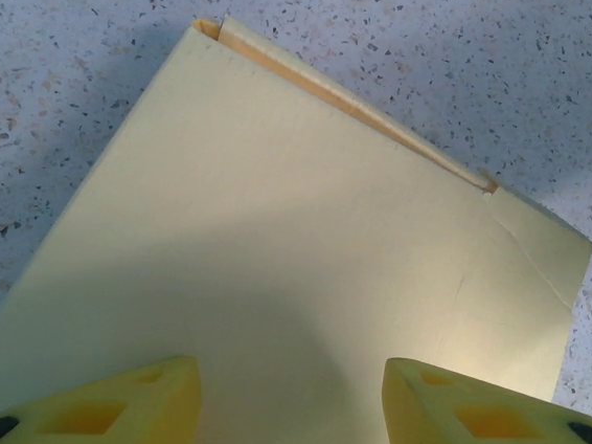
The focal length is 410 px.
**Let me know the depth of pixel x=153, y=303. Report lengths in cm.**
9.4 cm.

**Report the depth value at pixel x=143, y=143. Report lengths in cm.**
10.3 cm.

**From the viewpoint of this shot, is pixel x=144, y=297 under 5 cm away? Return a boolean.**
False

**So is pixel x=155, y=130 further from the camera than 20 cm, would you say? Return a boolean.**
False

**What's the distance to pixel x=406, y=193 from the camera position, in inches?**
4.6 in.

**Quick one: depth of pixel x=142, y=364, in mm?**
91 mm.

